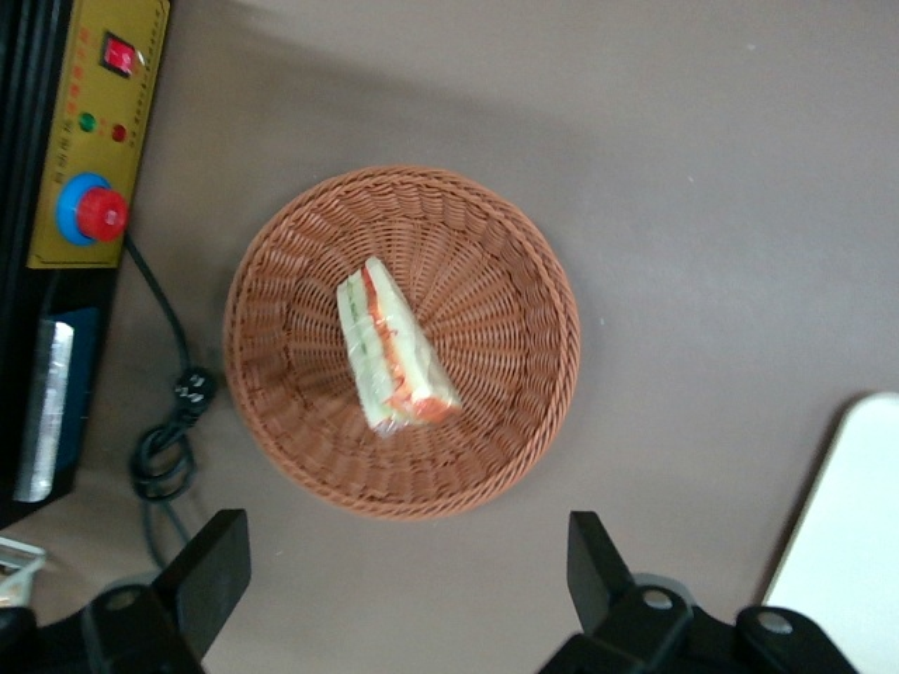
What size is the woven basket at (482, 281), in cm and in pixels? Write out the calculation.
Actual size ≈ 28.9 cm
Opposite edges: (243, 263), (561, 421)
Size in pixels = sqrt((561 - 243)^2 + (421 - 263)^2) = 355 px
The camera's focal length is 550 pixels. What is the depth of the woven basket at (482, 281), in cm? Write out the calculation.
Distance = focal length * actual size / size in pixels = 550 * 28.9 / 355 = 44.8 cm
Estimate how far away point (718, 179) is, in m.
0.46
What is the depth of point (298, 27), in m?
0.46
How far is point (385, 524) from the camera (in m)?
0.53
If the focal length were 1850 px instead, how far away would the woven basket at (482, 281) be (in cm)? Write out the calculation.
Distance = focal length * actual size / size in pixels = 1850 * 28.9 / 355 = 150.6 cm
